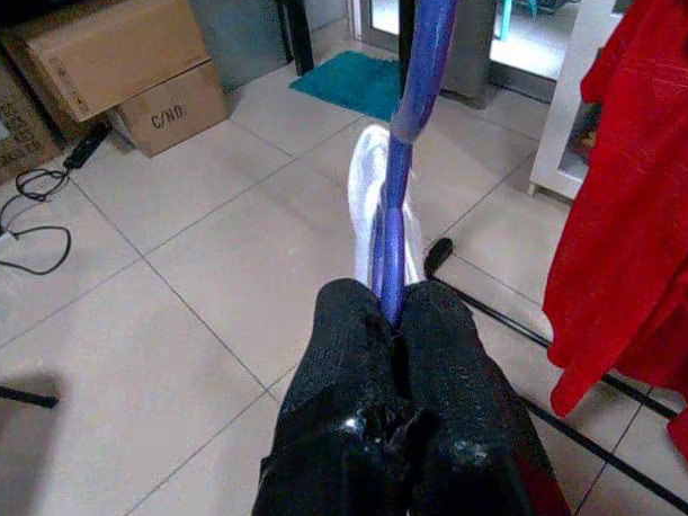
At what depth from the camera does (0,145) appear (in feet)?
4.40

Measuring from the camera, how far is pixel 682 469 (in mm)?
697

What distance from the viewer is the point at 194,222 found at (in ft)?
3.83

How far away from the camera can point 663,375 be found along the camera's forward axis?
610 millimetres

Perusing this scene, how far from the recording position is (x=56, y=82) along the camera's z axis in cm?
114.8

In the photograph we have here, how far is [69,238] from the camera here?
1.20 metres

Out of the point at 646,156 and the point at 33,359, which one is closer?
the point at 646,156

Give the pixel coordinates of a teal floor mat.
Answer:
(350, 83)

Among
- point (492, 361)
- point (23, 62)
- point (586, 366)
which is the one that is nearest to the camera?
point (492, 361)

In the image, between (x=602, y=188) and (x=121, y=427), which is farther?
(x=121, y=427)

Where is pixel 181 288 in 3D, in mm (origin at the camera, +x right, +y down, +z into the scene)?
(-372, 71, 1036)

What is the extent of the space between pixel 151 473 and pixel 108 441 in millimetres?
118

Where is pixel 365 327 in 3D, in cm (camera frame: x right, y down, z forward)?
(0.4, 1.2, 7.6)

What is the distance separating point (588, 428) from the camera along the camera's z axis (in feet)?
2.49

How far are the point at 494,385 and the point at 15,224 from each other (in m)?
1.55

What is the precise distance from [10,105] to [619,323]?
1.59m

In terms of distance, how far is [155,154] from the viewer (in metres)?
1.39

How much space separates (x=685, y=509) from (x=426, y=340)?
0.84 m
